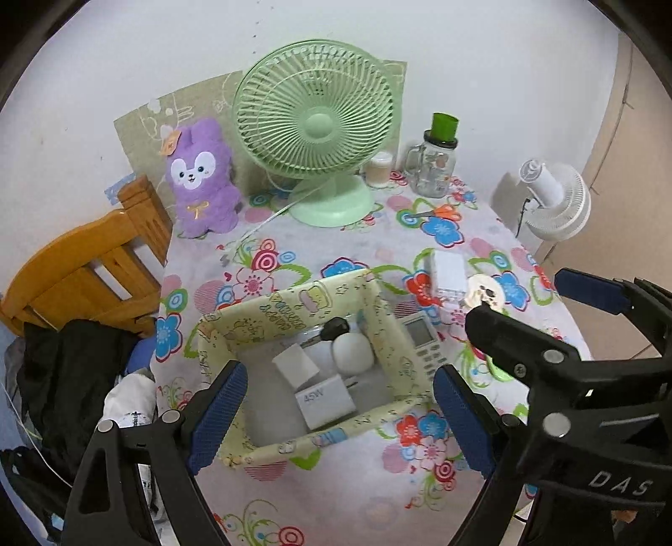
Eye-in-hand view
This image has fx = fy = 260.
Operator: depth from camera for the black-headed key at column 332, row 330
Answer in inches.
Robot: The black-headed key at column 332, row 330 sits about 12.6 inches away.
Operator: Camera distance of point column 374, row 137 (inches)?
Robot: Estimated at 11.8 inches.
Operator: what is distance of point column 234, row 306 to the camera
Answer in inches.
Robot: 10.1 inches or so.
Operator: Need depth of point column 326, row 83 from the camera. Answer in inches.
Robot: I'd estimate 8.5 inches.
